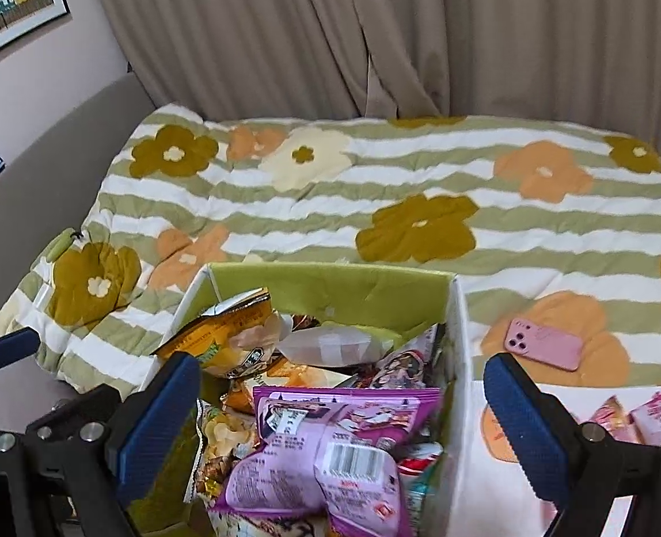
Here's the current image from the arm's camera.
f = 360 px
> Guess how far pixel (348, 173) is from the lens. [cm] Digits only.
89.6
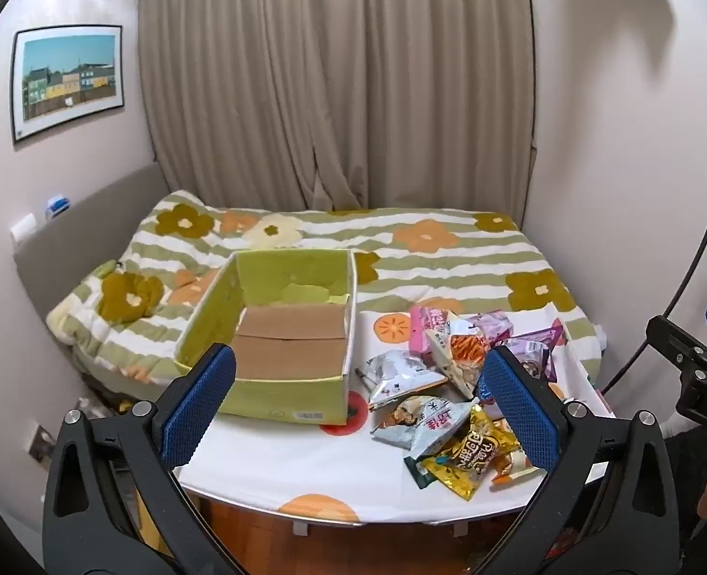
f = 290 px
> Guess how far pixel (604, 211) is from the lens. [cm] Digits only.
74.9
